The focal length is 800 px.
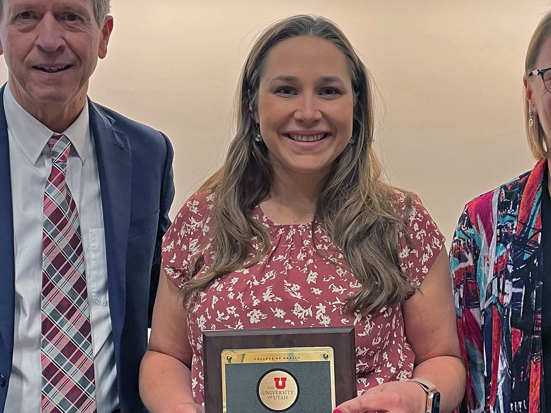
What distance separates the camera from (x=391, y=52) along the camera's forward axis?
302 centimetres

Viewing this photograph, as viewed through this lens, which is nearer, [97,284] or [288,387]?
[288,387]

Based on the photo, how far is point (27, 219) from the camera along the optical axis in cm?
164

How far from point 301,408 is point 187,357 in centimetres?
36

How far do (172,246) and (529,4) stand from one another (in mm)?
2023

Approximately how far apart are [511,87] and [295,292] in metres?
1.94

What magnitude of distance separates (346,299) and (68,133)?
71 centimetres

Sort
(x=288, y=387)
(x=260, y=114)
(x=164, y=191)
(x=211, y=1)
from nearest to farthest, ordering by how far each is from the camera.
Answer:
(x=288, y=387) < (x=260, y=114) < (x=164, y=191) < (x=211, y=1)

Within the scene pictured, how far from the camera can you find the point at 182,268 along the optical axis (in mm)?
1539

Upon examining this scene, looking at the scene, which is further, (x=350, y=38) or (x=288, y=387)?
(x=350, y=38)

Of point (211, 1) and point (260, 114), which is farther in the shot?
point (211, 1)

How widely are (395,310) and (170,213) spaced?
178 centimetres

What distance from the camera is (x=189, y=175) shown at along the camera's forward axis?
306 centimetres

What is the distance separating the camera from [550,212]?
1595 mm

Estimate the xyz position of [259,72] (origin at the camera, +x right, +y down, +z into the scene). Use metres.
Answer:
(-0.03, -0.26, 1.56)

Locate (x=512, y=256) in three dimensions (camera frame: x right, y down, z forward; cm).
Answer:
(46, 10, 155)

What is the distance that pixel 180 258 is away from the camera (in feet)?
5.08

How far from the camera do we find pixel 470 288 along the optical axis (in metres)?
1.67

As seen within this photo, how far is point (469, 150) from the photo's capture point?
3.05 m

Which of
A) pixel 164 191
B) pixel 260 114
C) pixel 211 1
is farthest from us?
pixel 211 1

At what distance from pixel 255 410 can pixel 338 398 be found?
139 mm

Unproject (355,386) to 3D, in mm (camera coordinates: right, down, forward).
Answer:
(131, 294, 1289)

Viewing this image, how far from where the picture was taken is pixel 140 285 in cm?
178
